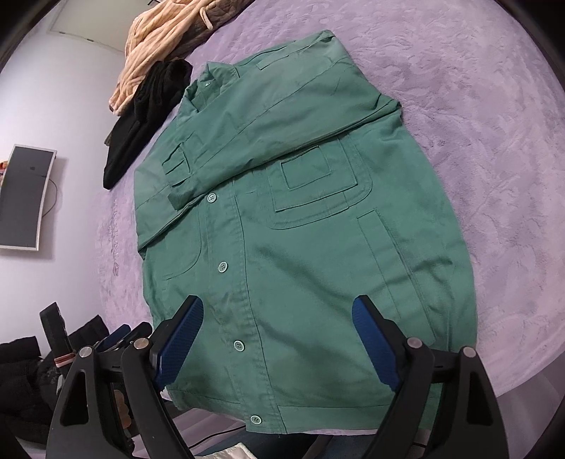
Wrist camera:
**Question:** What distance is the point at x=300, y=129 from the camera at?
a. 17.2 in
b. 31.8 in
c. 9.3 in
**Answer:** c

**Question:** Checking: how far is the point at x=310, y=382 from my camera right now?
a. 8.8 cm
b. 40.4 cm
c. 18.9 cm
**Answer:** c

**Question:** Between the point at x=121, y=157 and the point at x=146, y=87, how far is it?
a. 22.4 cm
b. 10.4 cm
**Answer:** a

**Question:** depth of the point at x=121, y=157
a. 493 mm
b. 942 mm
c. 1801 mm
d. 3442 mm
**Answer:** a

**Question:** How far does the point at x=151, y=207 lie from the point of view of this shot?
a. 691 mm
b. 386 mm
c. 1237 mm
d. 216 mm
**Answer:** b

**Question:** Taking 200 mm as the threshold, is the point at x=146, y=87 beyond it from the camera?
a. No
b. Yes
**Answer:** b

